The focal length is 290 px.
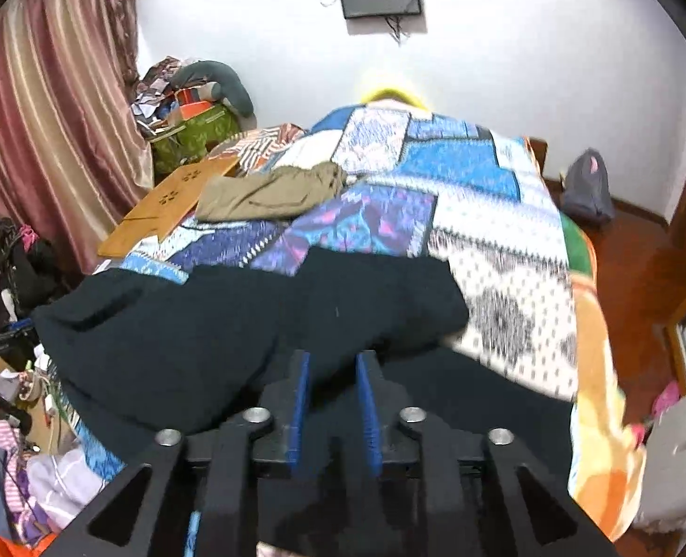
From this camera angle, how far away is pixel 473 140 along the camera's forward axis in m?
0.598

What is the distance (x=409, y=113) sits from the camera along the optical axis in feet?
2.487

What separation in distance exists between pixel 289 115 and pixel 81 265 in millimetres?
1560

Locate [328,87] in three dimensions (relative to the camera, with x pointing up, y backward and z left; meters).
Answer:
(1.120, -1.429, 0.074)

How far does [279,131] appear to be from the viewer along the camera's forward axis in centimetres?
109.4

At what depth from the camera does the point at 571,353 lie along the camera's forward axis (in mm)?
259

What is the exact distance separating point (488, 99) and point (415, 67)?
42.4 cm

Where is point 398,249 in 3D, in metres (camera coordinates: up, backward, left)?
(0.038, -0.381, -0.074)

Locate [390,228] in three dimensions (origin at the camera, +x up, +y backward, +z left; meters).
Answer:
(0.072, -0.412, -0.068)

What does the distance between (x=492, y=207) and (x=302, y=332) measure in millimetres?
367

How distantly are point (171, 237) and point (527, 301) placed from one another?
26.30 inches

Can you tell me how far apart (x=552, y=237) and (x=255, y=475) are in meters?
0.494

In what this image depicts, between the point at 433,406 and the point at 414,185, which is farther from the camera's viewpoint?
the point at 414,185

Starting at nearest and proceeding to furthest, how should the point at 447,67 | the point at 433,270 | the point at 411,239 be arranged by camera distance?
the point at 433,270 → the point at 411,239 → the point at 447,67

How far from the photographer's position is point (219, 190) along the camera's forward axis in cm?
60.3

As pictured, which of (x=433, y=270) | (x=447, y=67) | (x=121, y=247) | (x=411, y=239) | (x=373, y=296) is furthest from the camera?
(x=447, y=67)

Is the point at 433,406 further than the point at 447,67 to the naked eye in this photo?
No

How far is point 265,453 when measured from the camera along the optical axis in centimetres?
6.3

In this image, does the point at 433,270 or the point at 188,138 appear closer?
the point at 433,270

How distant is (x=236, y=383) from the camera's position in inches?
8.51

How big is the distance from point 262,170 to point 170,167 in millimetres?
1270

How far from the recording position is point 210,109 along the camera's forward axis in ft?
4.680

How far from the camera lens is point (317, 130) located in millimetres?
791
